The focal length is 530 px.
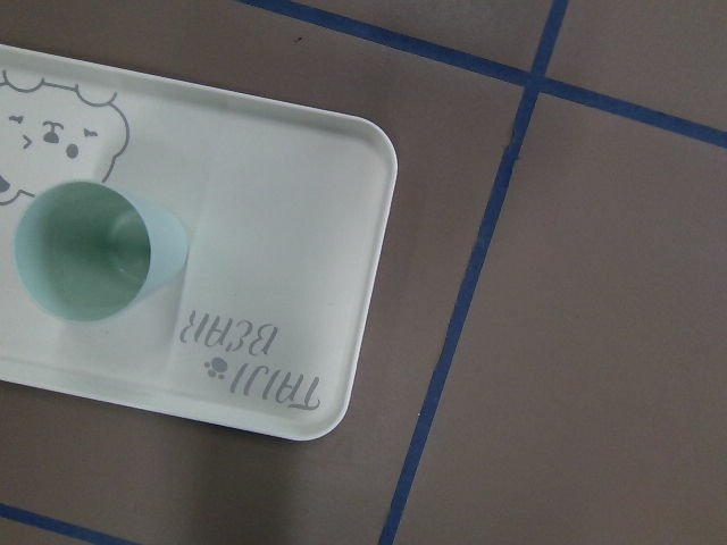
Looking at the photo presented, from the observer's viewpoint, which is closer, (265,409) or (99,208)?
(99,208)

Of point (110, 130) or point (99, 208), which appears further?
point (110, 130)

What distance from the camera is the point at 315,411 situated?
1.213 feet

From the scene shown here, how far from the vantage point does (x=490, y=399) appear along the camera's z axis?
0.37 metres

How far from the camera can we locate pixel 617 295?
0.36 meters

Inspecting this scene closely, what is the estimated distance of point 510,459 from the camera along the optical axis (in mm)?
374

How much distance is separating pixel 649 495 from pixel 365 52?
36.9 cm

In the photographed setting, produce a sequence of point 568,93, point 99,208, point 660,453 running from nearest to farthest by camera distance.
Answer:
point 99,208 < point 568,93 < point 660,453

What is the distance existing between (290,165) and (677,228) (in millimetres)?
267

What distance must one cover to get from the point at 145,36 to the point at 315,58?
11.4 centimetres

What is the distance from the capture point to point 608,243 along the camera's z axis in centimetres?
35.9

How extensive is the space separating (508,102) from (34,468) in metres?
0.42

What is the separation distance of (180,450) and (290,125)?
24.1 cm

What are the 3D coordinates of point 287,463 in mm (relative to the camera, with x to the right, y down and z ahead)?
(-55, 138, 375)

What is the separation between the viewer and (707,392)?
0.37 meters

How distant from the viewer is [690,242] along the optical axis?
0.36 metres

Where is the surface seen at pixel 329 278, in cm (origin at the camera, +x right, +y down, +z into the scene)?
(-2.4, 0.5, 36.1)

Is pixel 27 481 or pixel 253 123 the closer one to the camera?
pixel 253 123

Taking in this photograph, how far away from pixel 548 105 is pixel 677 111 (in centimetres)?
8.7

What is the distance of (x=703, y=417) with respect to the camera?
1.213 ft

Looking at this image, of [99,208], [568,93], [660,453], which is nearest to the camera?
[99,208]

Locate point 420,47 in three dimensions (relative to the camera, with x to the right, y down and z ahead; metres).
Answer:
(0.037, -0.148, 0.348)

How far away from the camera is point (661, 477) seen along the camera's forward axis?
374mm
